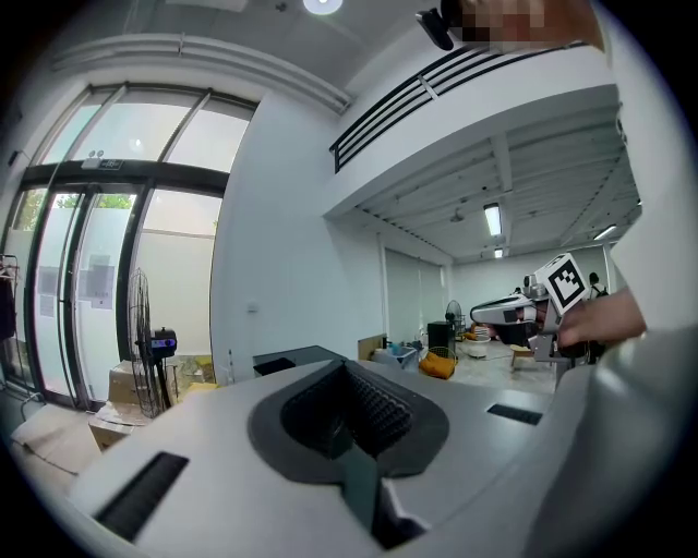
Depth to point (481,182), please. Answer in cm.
144.2 cm
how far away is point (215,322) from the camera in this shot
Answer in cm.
111.7 cm
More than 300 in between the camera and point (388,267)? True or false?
false
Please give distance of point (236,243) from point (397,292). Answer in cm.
275.2 cm
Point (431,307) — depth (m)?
4.185 m
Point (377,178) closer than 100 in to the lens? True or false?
true
